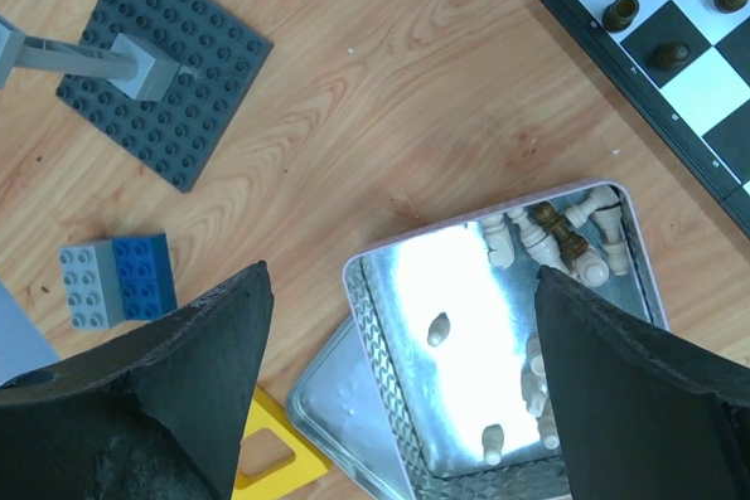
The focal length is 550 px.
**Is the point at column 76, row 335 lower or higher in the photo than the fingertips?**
lower

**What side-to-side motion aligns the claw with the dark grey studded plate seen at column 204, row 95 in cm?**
left: 14.1 cm

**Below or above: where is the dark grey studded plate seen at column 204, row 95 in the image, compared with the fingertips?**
above

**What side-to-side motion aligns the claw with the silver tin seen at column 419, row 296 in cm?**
right: 0.9 cm

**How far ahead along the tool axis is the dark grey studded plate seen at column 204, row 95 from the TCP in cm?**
around 22.1 cm

